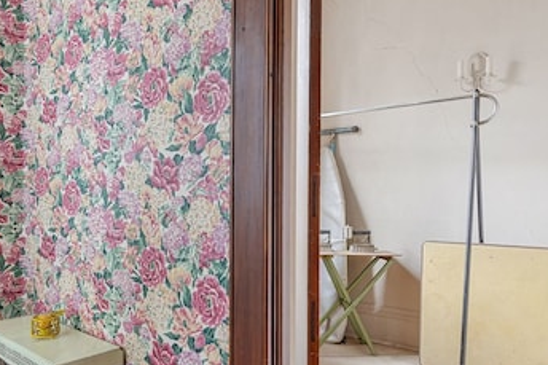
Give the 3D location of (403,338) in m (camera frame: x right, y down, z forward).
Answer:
(0.95, 1.18, 3.73)

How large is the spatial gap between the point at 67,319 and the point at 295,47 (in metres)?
1.44

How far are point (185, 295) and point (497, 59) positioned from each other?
2.81 metres

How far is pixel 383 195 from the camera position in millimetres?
3849

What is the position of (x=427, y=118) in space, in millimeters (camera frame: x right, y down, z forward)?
(1082, -455, 3669)

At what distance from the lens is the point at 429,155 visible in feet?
12.0

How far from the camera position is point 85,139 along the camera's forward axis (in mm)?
1867

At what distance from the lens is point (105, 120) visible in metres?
1.78

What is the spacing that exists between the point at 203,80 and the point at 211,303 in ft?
2.25

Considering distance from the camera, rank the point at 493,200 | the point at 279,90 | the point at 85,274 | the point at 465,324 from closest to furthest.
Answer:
1. the point at 279,90
2. the point at 85,274
3. the point at 465,324
4. the point at 493,200

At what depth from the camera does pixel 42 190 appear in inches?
82.3

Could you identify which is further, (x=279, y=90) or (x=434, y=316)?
(x=434, y=316)

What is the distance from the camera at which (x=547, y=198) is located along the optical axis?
3.23 m

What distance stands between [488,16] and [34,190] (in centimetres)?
306

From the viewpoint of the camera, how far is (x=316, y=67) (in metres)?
1.44

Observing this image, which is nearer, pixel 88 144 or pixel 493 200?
pixel 88 144

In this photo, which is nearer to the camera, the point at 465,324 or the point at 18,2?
the point at 18,2

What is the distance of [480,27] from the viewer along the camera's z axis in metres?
3.46

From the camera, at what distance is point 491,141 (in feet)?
11.2

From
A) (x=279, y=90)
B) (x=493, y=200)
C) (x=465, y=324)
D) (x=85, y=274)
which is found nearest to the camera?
(x=279, y=90)

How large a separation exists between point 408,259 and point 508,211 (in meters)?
0.75

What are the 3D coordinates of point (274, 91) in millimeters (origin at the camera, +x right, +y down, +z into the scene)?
(-6, -244, 1315)

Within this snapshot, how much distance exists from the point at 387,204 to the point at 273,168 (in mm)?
2664
